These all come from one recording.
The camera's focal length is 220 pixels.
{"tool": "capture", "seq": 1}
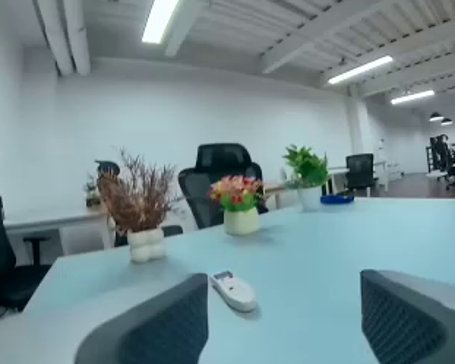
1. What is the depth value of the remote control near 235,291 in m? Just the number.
0.36
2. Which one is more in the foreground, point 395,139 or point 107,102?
point 107,102
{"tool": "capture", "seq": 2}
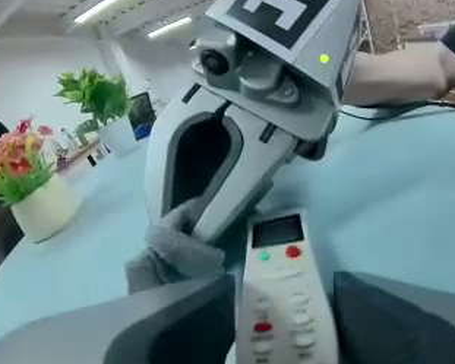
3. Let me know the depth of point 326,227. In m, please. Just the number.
0.14
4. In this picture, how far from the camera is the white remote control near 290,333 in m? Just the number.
0.08
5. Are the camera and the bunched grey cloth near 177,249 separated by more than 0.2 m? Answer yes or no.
No
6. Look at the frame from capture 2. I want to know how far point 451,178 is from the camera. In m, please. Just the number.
0.11
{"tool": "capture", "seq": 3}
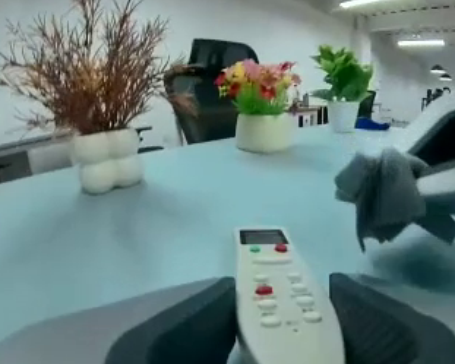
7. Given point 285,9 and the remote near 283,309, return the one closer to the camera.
remote near 283,309
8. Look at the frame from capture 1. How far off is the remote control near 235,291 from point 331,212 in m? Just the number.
0.60
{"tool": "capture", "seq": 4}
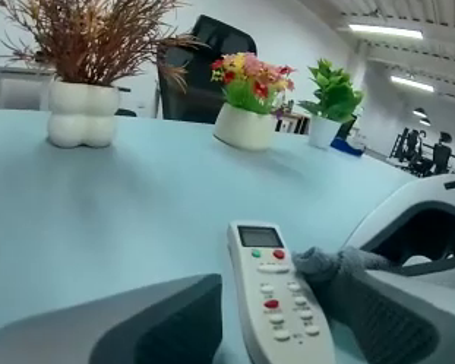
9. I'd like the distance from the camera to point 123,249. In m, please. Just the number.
0.16
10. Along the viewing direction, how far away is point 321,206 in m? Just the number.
0.28
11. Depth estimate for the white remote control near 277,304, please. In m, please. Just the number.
0.11
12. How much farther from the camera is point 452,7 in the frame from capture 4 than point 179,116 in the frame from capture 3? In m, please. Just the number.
0.77
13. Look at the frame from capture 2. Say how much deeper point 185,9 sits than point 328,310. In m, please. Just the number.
4.57
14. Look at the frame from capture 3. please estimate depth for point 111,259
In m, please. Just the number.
0.18
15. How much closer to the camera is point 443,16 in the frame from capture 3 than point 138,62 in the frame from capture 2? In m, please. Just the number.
2.72
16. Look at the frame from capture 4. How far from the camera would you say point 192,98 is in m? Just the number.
0.93
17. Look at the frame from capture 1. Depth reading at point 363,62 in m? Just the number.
3.73
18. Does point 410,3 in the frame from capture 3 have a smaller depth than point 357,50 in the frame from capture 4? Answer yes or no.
Yes
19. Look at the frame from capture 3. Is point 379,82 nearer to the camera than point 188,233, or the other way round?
point 188,233
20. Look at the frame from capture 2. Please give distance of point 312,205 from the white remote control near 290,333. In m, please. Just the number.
0.11
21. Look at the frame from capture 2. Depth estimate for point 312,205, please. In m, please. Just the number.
0.17
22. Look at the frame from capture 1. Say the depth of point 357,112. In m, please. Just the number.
4.81
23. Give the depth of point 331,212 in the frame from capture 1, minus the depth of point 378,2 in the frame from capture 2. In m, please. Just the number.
-2.74
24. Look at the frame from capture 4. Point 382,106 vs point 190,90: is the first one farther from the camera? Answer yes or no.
Yes
